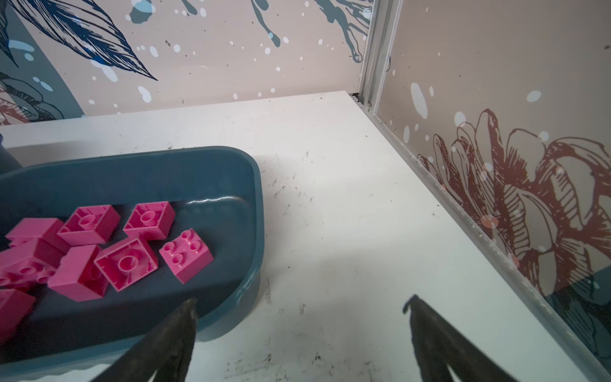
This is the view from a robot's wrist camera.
Prompt: Let me know whether point [427, 79] is farther from the camera than 51 cm. True or false?
Response: false

Prompt: Let me know whether point [302, 212] is farther from the camera than 20 cm. True or false?
Response: true

Prompt: Let me know whether point [125, 265] is farther from the camera than 9 cm. True or false?
Response: true

Prompt: Let me know whether point [157, 311] is farther from the camera than 8 cm. True or false?
Response: true

Prompt: Let me know whether point [215, 217] is farther from the camera than 10 cm. True or false?
Response: true

Prompt: Let me know whether point [138, 30] is farther from the camera than 17 cm. True or false?
Response: true

